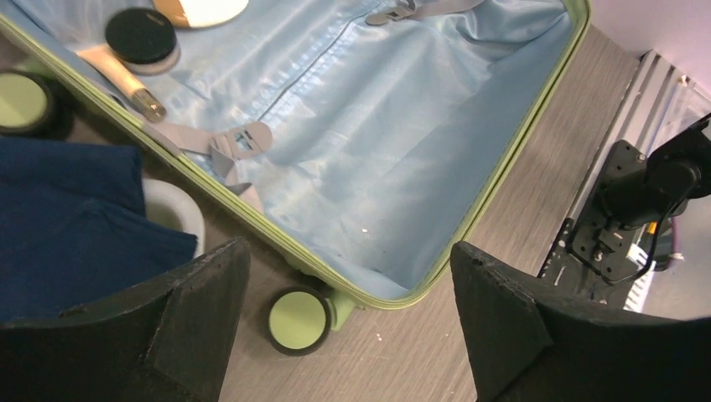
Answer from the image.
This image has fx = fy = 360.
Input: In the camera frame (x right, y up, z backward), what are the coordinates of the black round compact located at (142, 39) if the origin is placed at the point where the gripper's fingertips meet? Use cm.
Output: (-20.4, 17.6, -19.8)
